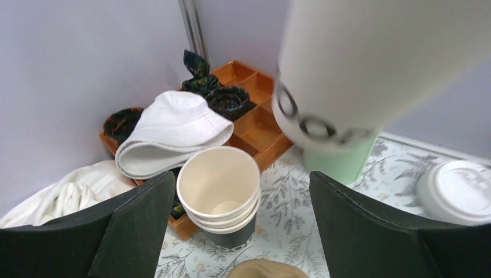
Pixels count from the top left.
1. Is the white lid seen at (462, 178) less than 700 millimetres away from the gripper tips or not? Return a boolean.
true
